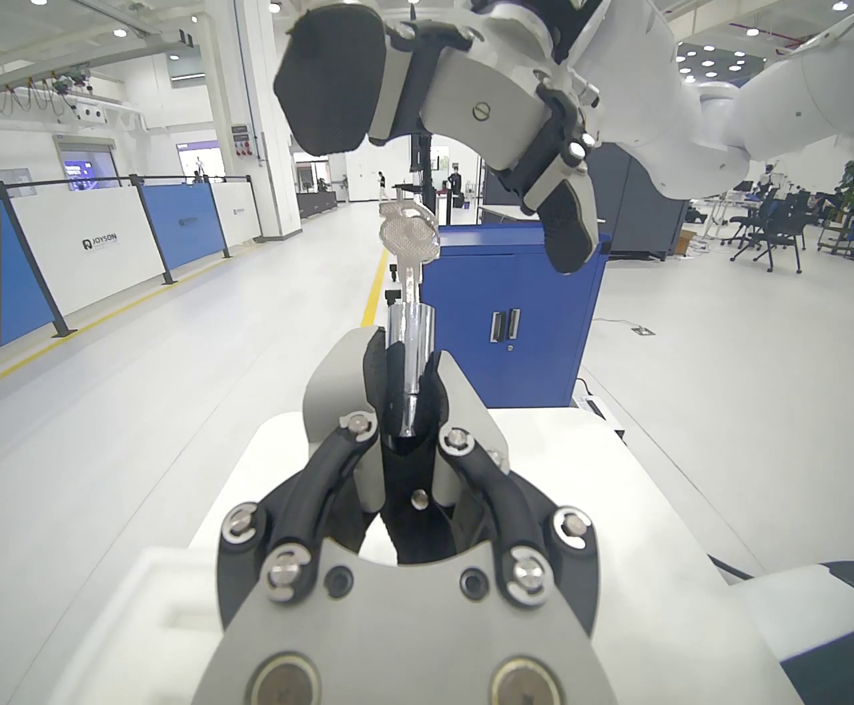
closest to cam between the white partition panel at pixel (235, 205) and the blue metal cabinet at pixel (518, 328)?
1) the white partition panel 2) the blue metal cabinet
2
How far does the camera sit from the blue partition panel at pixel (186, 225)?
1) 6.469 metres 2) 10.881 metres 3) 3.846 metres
3
